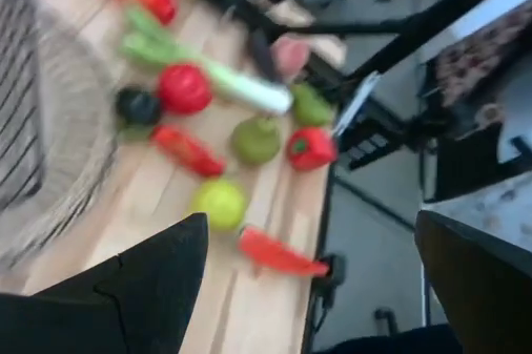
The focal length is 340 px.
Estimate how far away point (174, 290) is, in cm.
8.1
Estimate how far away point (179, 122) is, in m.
0.527
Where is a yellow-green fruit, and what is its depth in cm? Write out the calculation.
Pixel: (220, 200)
Opposite edges: (200, 188), (242, 220)
Size in pixels = √((242 − 200)² + (220 − 188)²) = 53 px
True size ≈ 7.0 cm
Distance from the camera = focal length × true size ÷ size in pixels = 340 × 7.0 ÷ 53 = 44.9 cm
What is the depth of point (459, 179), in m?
2.418
